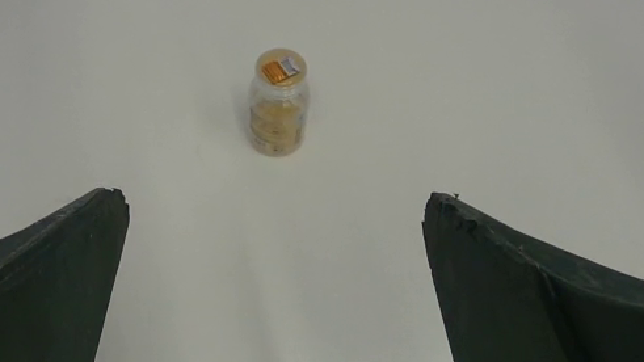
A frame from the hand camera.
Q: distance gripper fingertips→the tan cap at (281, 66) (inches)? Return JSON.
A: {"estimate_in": 9.8}
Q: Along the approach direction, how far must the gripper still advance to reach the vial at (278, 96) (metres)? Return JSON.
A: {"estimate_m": 0.190}
